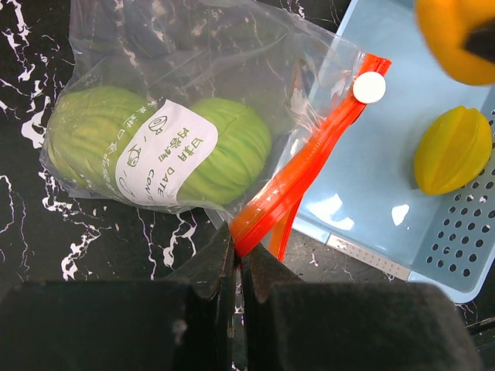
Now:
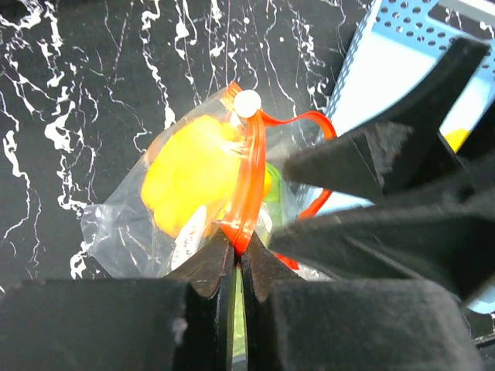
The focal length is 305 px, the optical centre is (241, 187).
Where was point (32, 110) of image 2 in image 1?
[5, 107]
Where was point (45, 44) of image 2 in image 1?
[11, 34]
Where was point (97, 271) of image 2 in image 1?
[90, 272]
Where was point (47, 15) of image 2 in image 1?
[9, 0]
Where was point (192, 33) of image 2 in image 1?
[171, 11]
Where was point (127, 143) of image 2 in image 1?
hidden
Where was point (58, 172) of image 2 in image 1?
[40, 173]
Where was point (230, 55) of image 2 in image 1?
[213, 33]
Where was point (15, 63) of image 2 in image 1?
out of view
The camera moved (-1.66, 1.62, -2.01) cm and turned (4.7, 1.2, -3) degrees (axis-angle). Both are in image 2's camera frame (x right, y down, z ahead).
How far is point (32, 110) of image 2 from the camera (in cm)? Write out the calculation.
Match in image 1: (5, 107)
Lens distortion: too large to triangulate
Depth by eye: about 33.9 cm
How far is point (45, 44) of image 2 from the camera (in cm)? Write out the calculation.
Match in image 1: (11, 34)
Lens distortion: small
Without the rotation = (11, 34) rotated by (-4.7, -1.2, 3) degrees = (17, 51)
Disparity in x = 17 - 45 = -28 px
Pixels from centre = 17 - 241 = -224 px
Depth = (focal length * move right - pixels from centre * move ahead) / disparity = (305 * (-1.66) - (-224) * (-2.01)) / (-28) = (-506.3 - 450.24) / (-28) = -956.54 / (-28) = 34.2 cm
